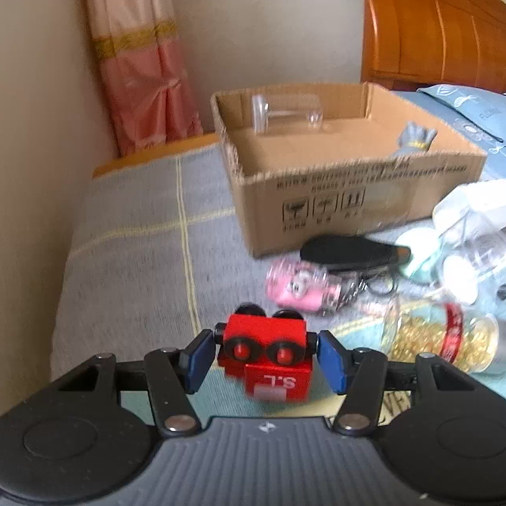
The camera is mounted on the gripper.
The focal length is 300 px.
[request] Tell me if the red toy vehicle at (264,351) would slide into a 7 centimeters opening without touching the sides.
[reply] Yes
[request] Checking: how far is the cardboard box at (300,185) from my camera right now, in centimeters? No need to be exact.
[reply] 20
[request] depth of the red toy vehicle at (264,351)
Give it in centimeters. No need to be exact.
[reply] 13
